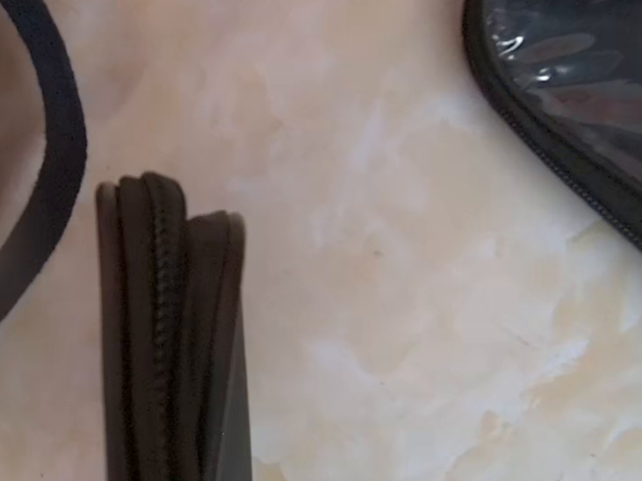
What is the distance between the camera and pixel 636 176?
189 millimetres

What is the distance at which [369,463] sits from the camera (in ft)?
0.698

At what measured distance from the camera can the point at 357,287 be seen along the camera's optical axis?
0.217 meters

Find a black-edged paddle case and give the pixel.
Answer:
(163,346)

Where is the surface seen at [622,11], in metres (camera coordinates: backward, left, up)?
(-0.189, -0.072, 0.054)

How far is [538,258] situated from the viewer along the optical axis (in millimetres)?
208

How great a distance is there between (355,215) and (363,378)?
0.053m

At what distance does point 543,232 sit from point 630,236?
21 mm

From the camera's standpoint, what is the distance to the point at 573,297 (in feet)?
0.674

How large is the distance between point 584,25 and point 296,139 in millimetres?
85

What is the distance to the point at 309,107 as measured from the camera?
0.734 ft

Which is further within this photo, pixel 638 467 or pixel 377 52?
pixel 377 52

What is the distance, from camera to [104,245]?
0.242 feet

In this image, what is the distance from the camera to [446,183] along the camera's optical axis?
0.701 ft

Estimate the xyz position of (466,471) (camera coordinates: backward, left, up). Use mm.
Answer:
(-207, -44, -71)

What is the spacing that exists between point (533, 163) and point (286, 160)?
7.6cm
